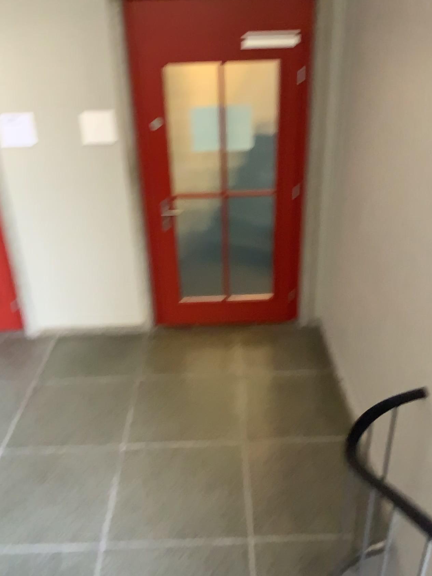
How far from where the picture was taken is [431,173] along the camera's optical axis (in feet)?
6.57

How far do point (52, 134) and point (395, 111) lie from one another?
2324mm

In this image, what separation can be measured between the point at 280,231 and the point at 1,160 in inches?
80.3

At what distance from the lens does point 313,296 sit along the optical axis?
13.8 feet

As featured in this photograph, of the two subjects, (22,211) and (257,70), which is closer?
(257,70)

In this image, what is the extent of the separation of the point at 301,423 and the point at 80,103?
2519 millimetres

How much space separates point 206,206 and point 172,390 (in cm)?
137

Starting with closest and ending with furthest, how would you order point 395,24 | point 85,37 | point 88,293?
1. point 395,24
2. point 85,37
3. point 88,293

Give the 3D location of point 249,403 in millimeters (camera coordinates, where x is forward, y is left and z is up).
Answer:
(3573, -224, -763)

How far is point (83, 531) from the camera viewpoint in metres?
2.72

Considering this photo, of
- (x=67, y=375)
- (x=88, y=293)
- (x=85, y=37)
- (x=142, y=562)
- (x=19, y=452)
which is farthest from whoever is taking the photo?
(x=88, y=293)

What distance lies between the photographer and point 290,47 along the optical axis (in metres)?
3.54

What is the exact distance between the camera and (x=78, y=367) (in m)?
4.02

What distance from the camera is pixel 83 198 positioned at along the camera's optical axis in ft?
12.9

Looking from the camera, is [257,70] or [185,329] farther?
[185,329]

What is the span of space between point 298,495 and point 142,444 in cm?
98

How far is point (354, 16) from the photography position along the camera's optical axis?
3063mm

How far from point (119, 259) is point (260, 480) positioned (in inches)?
78.7

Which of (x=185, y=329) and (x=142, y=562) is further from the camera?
(x=185, y=329)

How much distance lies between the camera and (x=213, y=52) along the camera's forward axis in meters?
3.57

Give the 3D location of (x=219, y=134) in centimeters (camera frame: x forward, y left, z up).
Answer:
(381, -2, 107)

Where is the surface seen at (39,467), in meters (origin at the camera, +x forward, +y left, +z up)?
(3.12, 1.01, -1.03)

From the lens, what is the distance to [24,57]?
138 inches
